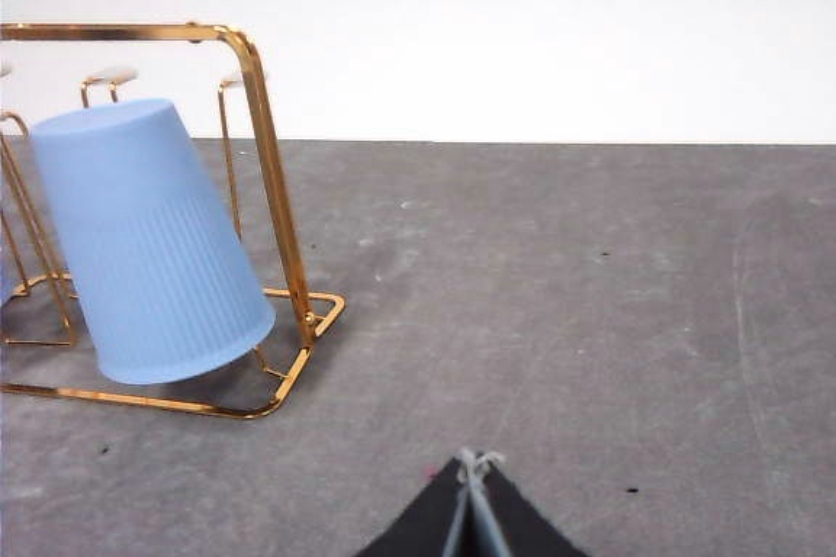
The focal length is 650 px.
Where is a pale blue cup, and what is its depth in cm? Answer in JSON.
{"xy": [176, 305], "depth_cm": 27.8}
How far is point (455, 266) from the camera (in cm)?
47.5
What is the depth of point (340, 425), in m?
0.33
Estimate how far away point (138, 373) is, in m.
0.29
